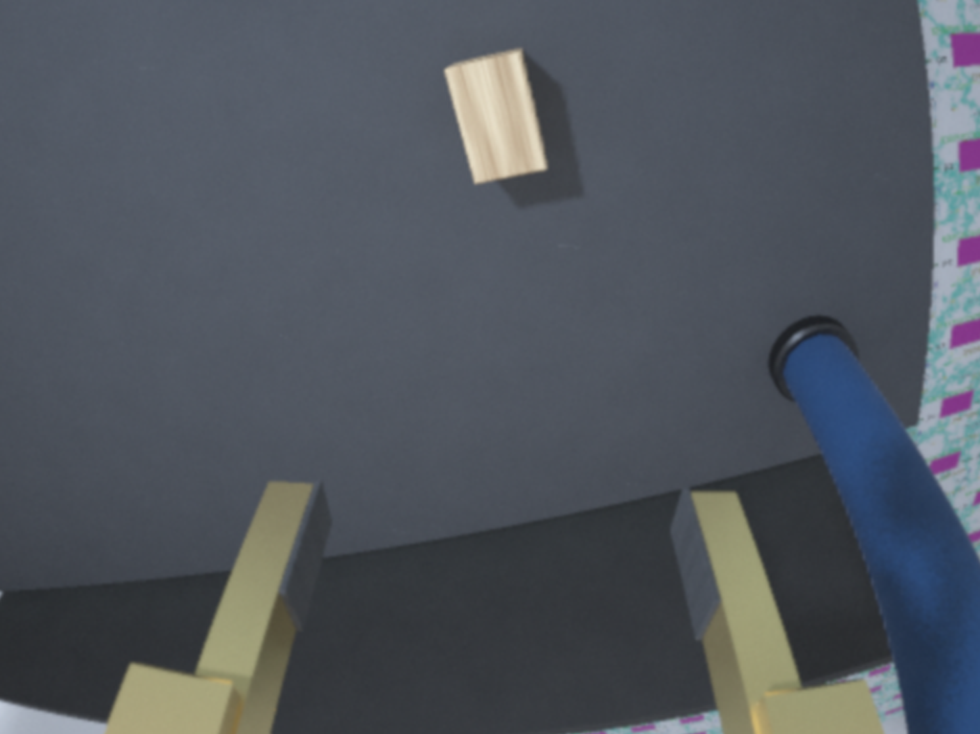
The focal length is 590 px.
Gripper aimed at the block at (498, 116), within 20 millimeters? no
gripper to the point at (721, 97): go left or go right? right
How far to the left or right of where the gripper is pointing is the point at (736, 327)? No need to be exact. right by 205 millimeters
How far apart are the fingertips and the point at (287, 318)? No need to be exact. 446 millimeters
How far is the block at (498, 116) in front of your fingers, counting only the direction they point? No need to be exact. 300 millimeters
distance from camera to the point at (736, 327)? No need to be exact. 510 millimeters
